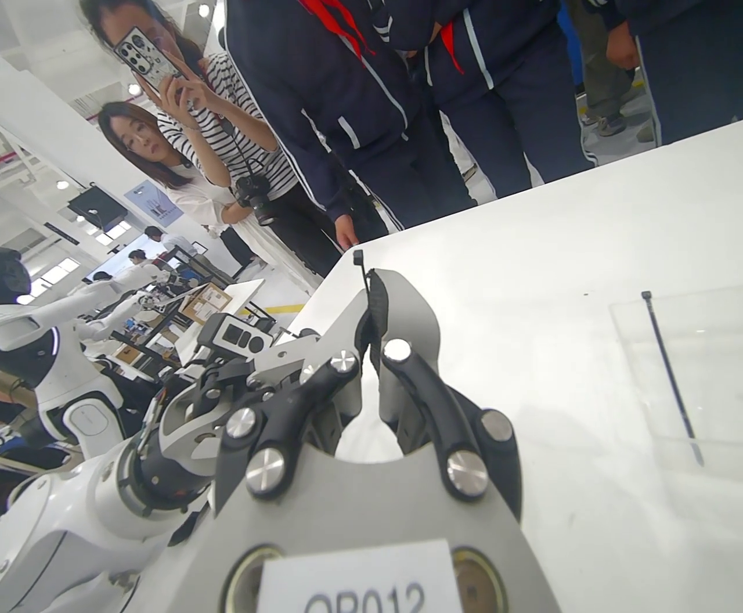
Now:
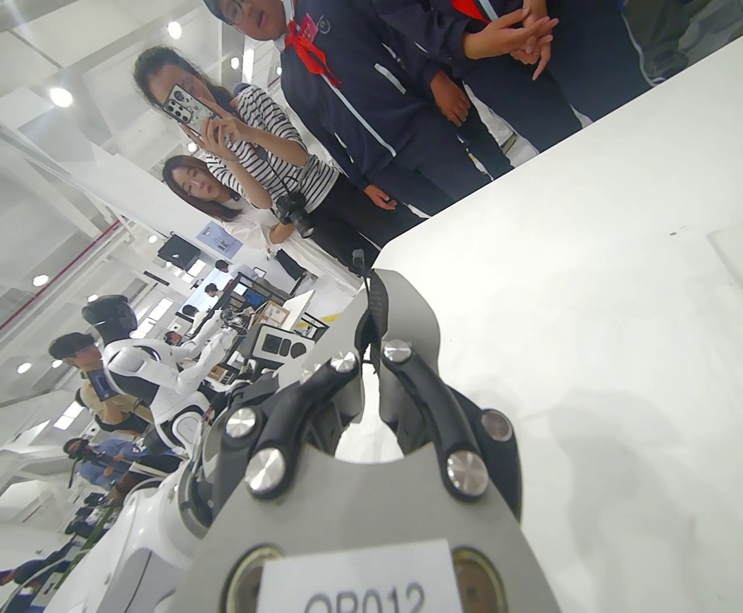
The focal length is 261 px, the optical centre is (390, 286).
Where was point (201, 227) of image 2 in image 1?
[133, 185]
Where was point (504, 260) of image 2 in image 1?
[460, 289]
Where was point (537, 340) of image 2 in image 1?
[479, 364]
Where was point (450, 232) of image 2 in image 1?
[415, 251]
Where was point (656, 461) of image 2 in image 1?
[553, 471]
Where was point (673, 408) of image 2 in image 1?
[568, 431]
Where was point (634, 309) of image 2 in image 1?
[552, 349]
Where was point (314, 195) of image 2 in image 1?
[280, 183]
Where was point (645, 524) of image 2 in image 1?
[540, 519]
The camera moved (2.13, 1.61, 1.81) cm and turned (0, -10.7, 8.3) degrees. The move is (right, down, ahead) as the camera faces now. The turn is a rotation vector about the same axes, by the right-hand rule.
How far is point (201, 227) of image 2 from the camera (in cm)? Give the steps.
Match in image 1: (133, 185)
Lens distortion: small
Corrected for the turn = (133, 185) rotated by (0, 10.7, -8.3) degrees = (205, 229)
Disparity in x = 205 − 201 = 4 px, too small to triangulate
Estimated depth ≈ 345.1 cm
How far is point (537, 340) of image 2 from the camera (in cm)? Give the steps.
Match in image 1: (479, 364)
Lens distortion: small
Corrected for the turn = (479, 364) rotated by (0, 10.7, -8.3) degrees = (549, 353)
Disparity in y = 353 − 340 = 13 px
Pixels from centre = 353 − 286 = 67 px
Depth = (focal length × move down − pixels from centre × move ahead) / disparity = (261 × 1.61 − 67 × 1.81) / 13 = (420.21 − 121.27) / 13 = 298.94 / 13 = 23.0 cm
